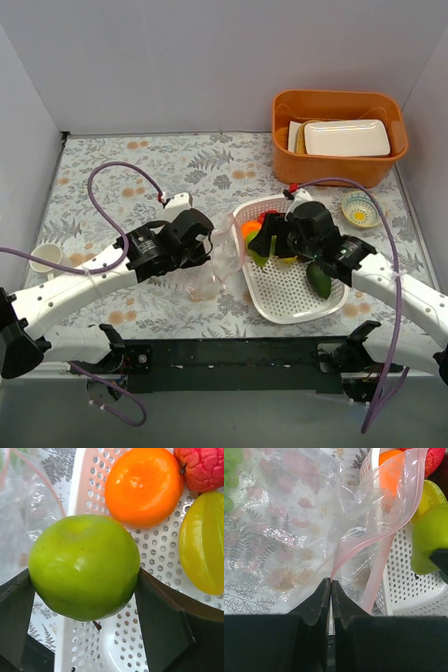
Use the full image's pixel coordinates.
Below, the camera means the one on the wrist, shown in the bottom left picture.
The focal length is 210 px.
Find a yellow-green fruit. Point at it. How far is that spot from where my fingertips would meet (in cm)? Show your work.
Where the fingertips would meet: at (85, 573), depth ≈ 14.9 cm
Yellow-green fruit: at (217, 541), depth ≈ 18.1 cm
Ahead = object depth - fingertip depth = 18.1 - 14.9 = 3.2 cm
Right of the fingertips ≈ 11.5 cm
Down from the fingertips ≈ -2.3 cm
Total distance = sqrt(ahead^2 + right^2 + down^2) = sqrt(3.2^2 + 11.5^2 + (-2.3)^2) = 12.2 cm
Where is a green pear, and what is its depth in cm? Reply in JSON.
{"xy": [84, 565], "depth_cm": 10.9}
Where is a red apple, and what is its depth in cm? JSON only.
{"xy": [217, 450], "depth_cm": 16.7}
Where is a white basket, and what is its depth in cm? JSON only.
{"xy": [93, 448], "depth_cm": 20.7}
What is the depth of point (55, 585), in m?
0.112
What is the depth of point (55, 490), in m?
0.325
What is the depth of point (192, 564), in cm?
19.5
